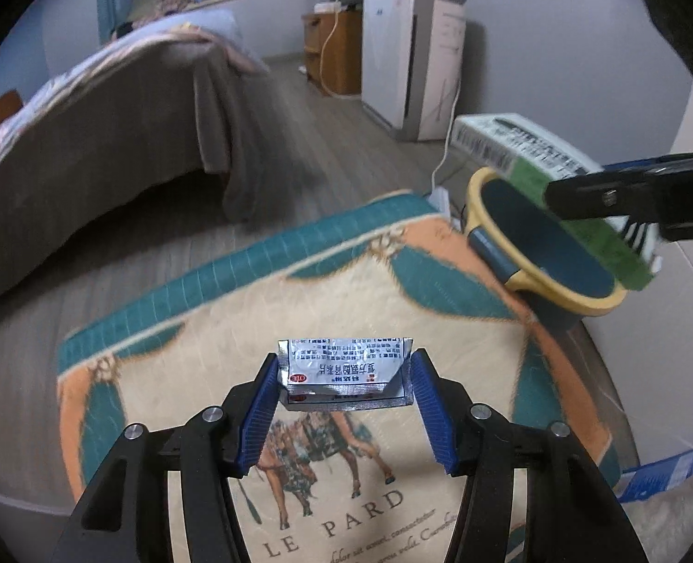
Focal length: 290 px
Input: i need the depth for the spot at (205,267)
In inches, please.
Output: 10.6 in
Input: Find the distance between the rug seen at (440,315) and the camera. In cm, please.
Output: 24.4 cm
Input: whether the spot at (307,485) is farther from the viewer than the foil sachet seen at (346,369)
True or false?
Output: true
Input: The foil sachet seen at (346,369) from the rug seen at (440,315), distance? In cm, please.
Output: 15.7 cm
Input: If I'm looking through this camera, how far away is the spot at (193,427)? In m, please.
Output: 0.063 m
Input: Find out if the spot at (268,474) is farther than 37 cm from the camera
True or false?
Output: false
